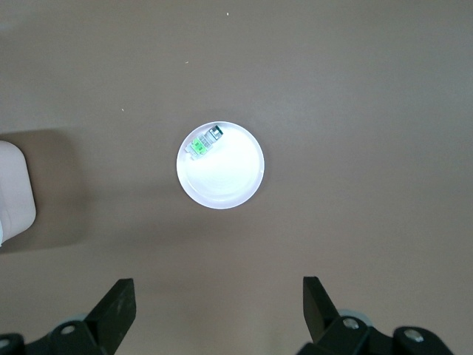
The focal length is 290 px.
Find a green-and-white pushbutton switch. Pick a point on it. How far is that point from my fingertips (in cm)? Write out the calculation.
Where the fingertips would meet: at (219, 282), depth ≈ 16.4 cm
Green-and-white pushbutton switch: at (201, 144), depth ≈ 58.4 cm
Forward = object depth - fingertip depth = 58.4 - 16.4 = 42.0 cm
Right of the fingertips ≈ -6.4 cm
Down from the fingertips ≈ -12.9 cm
Distance = √(forward² + right² + down²) = √(42.0² + (-6.4)² + (-12.9)²) = 44.4 cm
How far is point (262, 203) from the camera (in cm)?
63.2
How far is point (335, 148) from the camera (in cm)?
62.0
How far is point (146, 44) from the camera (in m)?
0.59
